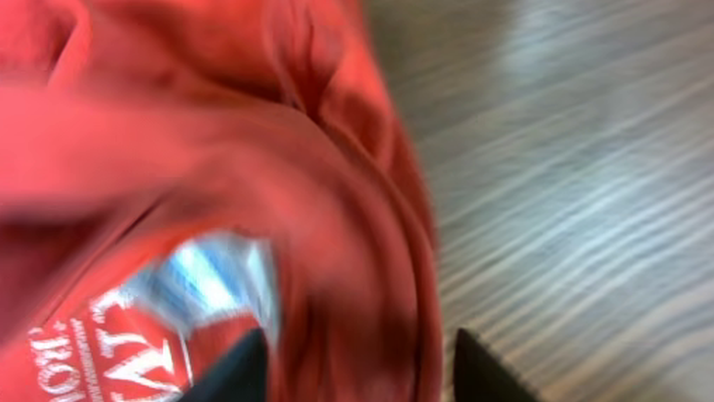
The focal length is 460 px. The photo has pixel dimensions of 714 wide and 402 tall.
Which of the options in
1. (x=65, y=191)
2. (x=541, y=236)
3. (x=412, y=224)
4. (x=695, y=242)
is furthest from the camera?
(x=695, y=242)

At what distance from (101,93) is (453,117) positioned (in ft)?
0.431

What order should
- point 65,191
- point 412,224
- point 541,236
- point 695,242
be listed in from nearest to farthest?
point 65,191 < point 412,224 < point 541,236 < point 695,242

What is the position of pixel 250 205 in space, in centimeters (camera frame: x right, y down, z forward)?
(-3.8, 0.2, 16.4)

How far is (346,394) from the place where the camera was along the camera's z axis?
182 mm

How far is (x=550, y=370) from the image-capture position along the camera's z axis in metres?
0.225

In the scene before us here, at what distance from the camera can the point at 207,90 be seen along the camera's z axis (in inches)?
6.31

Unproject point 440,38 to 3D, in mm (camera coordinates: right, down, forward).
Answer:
(34, -66, 184)

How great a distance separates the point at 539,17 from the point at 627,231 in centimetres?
11.4

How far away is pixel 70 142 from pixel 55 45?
31mm

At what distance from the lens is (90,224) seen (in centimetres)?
15.2

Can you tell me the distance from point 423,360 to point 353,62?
12.5 centimetres

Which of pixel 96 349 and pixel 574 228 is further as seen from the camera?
pixel 574 228

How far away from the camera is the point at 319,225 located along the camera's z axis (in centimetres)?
17.1

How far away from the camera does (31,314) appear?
0.494ft

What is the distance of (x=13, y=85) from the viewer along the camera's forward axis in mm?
145

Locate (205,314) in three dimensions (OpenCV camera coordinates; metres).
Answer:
(-0.053, 0.040, 0.163)

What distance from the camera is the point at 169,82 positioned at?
0.157 meters

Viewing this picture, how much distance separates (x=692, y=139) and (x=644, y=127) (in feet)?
0.107

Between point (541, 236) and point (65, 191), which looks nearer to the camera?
point (65, 191)

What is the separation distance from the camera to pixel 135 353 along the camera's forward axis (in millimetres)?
156

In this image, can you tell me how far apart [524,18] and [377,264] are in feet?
0.401

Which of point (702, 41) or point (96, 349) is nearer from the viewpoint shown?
point (96, 349)
